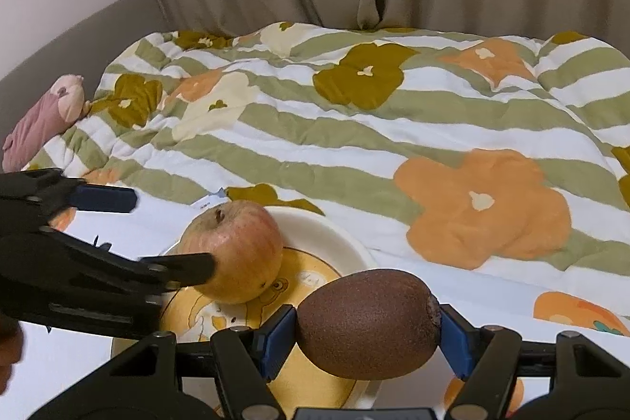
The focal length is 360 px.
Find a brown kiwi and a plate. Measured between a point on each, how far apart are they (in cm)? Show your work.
Brown kiwi: at (368, 323), depth ≈ 11.9 cm
Plate: at (343, 239), depth ≈ 23.5 cm
Difference in the image plane ≈ 2.9 cm
Depth difference = 23.5 - 11.9 = 11.6 cm
Total distance = √(difference in the image plane² + depth difference²) = √(2.9² + 11.6²) = 12.0 cm
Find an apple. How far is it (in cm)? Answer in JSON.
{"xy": [236, 250], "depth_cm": 20.6}
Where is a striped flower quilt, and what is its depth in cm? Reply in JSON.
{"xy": [405, 135], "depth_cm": 64.4}
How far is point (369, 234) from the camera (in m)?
0.509
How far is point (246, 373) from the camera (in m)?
0.073
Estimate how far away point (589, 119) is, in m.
0.634
